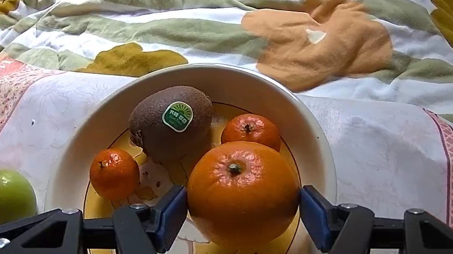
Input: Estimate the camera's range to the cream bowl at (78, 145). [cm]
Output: About 22.0 cm.
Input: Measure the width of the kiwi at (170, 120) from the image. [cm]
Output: About 5.9 cm.
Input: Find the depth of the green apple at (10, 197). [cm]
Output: About 18.9 cm.
